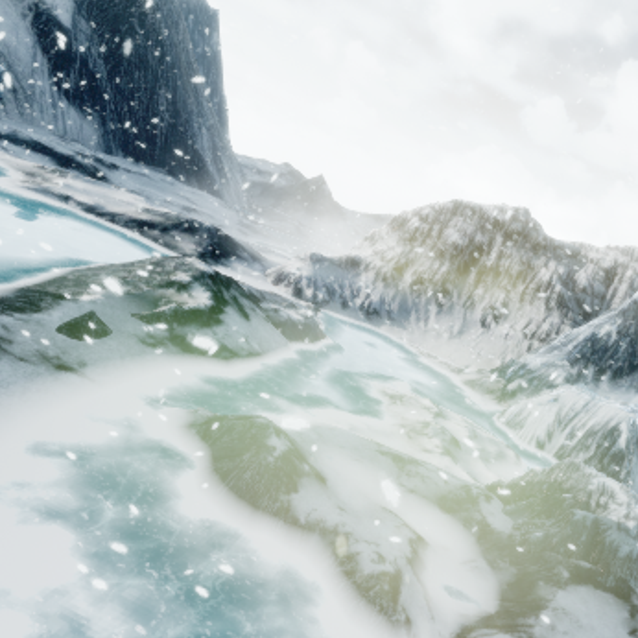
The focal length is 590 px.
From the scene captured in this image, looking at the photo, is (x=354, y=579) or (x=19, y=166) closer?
(x=354, y=579)

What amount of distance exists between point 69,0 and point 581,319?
99.8ft

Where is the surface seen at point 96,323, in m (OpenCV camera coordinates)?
(-2.76, 0.05, 8.21)

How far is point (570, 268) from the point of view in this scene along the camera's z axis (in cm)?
1968

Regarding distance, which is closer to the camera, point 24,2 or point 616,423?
point 616,423

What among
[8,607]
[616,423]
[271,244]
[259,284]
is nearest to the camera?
[8,607]

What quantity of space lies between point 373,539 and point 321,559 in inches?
23.1

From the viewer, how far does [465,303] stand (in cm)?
1844

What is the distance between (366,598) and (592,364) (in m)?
12.0

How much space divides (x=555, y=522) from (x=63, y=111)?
30.1 meters

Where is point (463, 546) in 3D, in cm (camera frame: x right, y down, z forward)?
(164, 253, 643)

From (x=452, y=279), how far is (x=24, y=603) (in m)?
16.2

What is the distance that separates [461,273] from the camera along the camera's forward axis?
18977mm

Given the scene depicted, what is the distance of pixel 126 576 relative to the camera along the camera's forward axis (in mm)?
4840

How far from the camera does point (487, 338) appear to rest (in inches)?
690

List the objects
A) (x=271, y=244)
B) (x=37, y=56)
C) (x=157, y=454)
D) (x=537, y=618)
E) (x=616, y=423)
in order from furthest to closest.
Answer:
(x=37, y=56)
(x=271, y=244)
(x=616, y=423)
(x=157, y=454)
(x=537, y=618)

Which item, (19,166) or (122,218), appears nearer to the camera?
(122,218)

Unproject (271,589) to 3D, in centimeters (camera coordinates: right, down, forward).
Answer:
(-35, 228, 518)

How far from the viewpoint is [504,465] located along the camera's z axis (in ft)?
31.2

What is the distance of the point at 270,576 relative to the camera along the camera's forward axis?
5289 mm

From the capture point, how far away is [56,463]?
5.75 metres

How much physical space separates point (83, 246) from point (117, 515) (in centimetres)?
997

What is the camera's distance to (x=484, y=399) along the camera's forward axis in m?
13.5
